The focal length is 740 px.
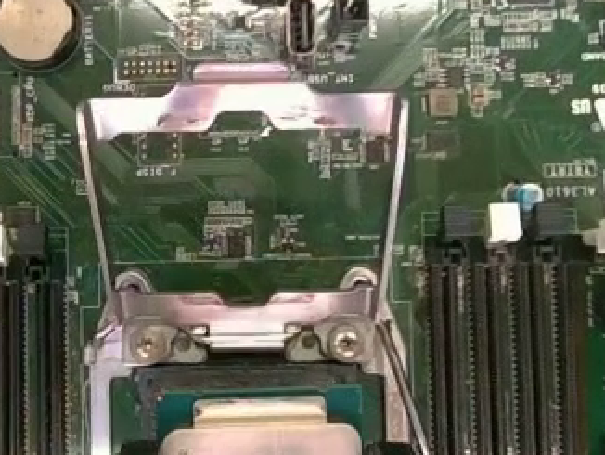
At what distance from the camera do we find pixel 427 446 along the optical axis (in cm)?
18.0

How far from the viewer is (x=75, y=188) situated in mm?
176

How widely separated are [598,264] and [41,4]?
142mm

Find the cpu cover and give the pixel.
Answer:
(190, 114)

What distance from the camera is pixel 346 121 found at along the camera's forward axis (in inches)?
7.15

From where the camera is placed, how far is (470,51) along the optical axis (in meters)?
0.184

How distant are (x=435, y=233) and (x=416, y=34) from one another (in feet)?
0.161

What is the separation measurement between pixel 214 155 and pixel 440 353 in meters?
0.072

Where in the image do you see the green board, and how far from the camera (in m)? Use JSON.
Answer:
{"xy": [2, 156], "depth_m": 0.175}

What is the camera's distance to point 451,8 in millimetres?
184

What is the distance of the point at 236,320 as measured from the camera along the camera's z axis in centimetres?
17.0

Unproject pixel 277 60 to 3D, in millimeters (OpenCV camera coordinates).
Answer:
(-6, -41, 181)

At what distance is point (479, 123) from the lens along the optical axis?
0.184 meters

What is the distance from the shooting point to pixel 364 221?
0.182 metres

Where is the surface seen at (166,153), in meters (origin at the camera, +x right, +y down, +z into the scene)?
(-0.033, -0.018, 0.178)
